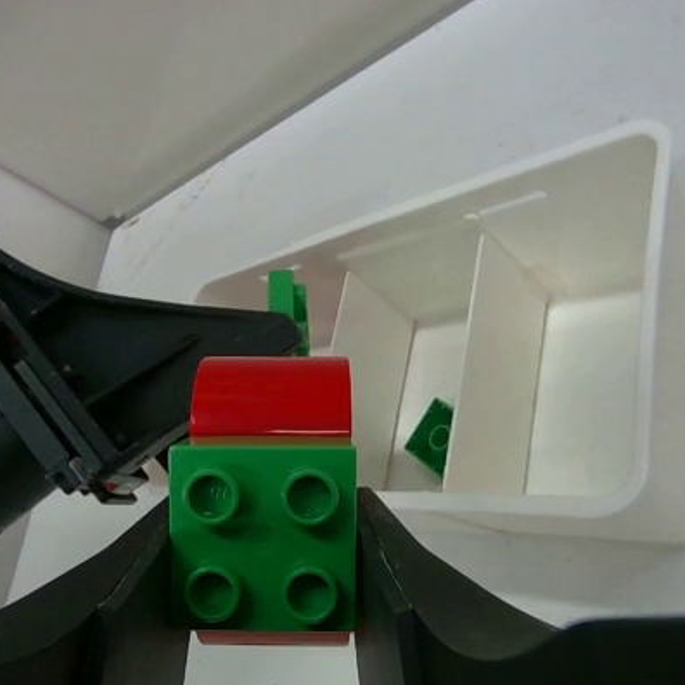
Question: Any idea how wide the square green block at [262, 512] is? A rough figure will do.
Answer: 0.03 meters

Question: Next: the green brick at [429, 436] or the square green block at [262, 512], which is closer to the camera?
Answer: the square green block

